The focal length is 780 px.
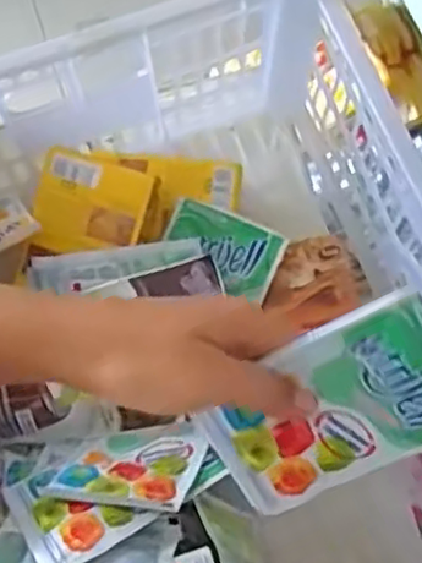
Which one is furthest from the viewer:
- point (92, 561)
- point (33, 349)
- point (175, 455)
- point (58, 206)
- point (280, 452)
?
point (58, 206)

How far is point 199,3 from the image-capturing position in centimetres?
44.7

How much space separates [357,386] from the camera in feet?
1.12

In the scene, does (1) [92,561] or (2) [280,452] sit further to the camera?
(1) [92,561]

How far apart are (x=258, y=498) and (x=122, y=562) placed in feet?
0.27

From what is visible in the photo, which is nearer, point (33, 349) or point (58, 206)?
point (33, 349)

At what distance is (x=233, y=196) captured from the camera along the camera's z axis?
518 millimetres

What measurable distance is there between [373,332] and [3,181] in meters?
0.32

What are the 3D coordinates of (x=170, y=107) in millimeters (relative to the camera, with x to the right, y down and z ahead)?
(-28, -121, 538)

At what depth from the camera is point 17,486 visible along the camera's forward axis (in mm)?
451

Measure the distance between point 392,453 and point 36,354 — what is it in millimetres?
169

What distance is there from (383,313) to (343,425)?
5.9cm

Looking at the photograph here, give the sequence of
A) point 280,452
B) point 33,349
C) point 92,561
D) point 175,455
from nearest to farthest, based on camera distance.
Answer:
point 33,349 → point 280,452 → point 92,561 → point 175,455

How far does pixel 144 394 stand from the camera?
311 mm

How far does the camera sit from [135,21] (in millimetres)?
440

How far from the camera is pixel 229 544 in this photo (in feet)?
1.39

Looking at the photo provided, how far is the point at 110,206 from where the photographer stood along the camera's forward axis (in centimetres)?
48.9

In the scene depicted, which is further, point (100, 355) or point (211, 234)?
point (211, 234)

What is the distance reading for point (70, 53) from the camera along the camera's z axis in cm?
44.0

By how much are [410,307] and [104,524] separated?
20.1 centimetres

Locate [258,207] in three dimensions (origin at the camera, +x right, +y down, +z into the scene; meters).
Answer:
(0.035, -0.054, 0.567)

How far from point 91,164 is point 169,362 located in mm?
216

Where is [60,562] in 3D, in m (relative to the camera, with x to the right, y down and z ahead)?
(-0.076, 0.141, 0.396)
